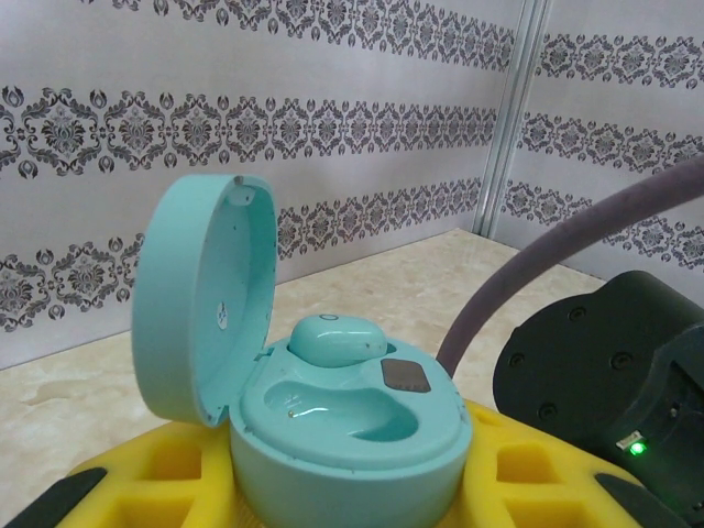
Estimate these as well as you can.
4.2 cm — is the pale blue-green charging case at 352,424 closer than that to the camera? Yes or no?
no
30 cm — is the spot at 348,233 closer than that to the camera? Yes or no?
no
20 cm — is the spot at 702,396 closer than that to the camera? Yes or no?
yes
200 cm — is the spot at 358,246 closer than that to the camera? Yes or no?
yes
3.9 cm — is the spot at 287,426 closer than that to the camera? Yes or no?
no
25 cm — is the spot at 281,81 closer than that to the camera? Yes or no?
no
How far is the spot at 485,133 from me, looking through this camera?
around 83.9 cm
How much distance separates the camera from the spot at 73,130?
around 36.0 cm
